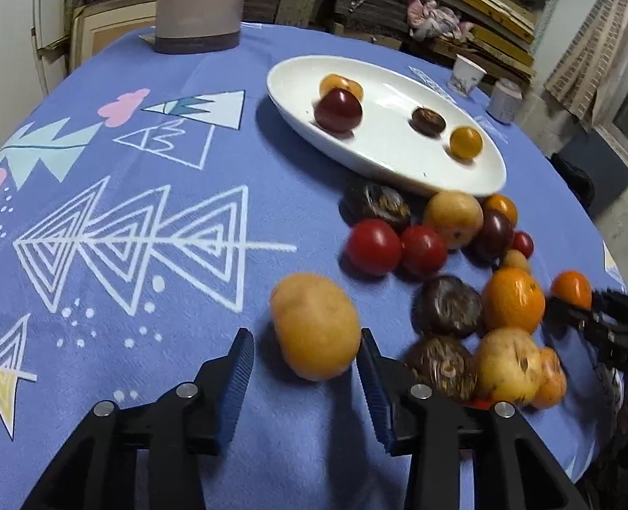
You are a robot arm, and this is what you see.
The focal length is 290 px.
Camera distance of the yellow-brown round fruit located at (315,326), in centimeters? 10
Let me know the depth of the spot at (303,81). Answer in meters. 0.28
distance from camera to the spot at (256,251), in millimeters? 159
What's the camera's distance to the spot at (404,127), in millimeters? 285
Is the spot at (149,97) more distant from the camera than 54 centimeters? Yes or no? no
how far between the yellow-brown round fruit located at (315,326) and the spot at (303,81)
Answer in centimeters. 28
